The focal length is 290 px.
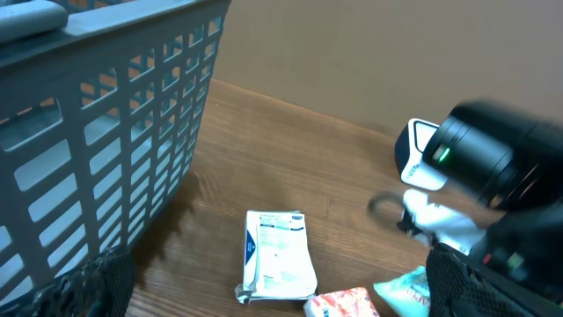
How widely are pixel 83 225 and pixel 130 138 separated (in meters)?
0.065

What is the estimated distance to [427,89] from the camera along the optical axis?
624 mm

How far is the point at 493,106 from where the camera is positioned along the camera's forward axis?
212 millimetres

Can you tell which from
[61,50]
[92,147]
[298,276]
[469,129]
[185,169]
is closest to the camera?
[61,50]

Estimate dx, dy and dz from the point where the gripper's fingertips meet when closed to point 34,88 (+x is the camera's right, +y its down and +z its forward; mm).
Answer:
(-88, -59, 6)

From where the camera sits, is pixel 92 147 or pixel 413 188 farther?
pixel 413 188

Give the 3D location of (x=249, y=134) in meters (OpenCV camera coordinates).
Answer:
(-0.064, -0.047, 0.548)

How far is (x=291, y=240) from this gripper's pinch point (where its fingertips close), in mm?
276

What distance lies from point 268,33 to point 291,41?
51mm

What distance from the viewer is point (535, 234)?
0.181 m

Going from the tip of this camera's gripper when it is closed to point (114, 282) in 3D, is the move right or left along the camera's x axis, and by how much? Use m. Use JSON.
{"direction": "left", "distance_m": 0.047}

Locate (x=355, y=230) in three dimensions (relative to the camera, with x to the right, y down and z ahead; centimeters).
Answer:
(11.1, 10.8, 43.5)

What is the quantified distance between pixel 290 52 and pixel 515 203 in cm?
51.9

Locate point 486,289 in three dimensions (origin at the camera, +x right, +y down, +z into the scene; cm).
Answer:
(4.9, 3.1, 6.8)

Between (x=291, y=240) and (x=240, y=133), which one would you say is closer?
(x=291, y=240)

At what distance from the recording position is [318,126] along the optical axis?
2.101 ft

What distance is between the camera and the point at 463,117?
0.688 feet

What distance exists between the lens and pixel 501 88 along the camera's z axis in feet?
1.964

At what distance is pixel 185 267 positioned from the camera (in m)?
0.323

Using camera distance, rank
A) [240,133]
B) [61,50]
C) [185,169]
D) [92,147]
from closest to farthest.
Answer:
[61,50], [92,147], [185,169], [240,133]

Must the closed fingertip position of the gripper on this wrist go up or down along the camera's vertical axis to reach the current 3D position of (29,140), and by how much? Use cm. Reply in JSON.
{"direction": "up", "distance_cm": 4.1}

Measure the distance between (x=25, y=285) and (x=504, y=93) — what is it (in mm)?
789

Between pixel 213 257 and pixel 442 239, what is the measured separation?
24.8 cm

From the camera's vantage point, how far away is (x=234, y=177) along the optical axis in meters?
0.451

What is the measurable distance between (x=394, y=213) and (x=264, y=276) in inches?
10.79

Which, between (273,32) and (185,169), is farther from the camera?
(273,32)

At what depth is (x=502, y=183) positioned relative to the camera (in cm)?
19.3
